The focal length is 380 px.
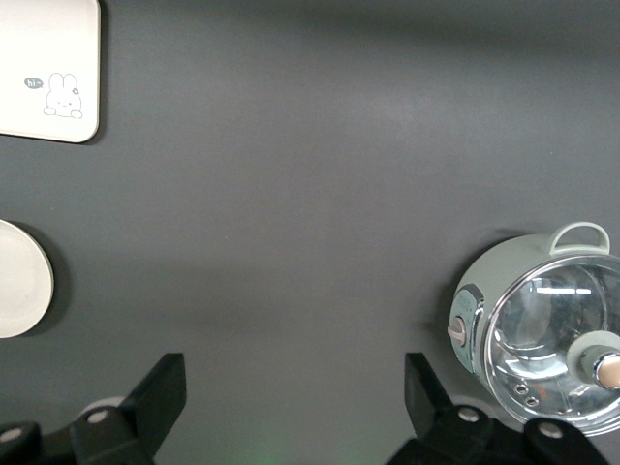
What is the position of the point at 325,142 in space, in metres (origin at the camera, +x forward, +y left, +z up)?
(0.559, -0.020, 0.136)

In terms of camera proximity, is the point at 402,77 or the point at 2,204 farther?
the point at 2,204

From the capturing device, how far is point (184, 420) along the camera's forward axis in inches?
25.55

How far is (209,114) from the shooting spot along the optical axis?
558 millimetres

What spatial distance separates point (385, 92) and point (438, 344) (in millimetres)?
404

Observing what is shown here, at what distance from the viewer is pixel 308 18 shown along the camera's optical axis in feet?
1.741

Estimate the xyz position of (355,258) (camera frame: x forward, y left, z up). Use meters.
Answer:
(0.589, -0.067, -0.038)

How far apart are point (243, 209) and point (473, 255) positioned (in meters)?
0.363

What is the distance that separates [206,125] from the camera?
56.1 centimetres

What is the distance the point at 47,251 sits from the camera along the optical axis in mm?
605

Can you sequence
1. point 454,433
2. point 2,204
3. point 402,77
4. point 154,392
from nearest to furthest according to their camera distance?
point 454,433
point 154,392
point 402,77
point 2,204

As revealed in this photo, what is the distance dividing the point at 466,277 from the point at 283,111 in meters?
0.363

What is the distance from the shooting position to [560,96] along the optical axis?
1.757 feet

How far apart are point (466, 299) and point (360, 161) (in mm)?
247

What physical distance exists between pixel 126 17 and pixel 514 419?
88.3 cm

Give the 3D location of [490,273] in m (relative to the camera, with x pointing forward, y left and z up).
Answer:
(0.502, -0.239, -0.053)

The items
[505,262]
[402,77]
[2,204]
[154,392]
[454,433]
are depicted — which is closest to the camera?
[454,433]

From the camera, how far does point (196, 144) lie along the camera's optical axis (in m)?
0.567

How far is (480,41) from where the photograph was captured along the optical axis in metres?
0.527

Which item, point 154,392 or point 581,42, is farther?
point 581,42

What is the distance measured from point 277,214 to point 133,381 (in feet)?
1.262

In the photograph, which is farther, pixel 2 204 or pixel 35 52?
pixel 2 204

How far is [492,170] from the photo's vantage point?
1.828 feet
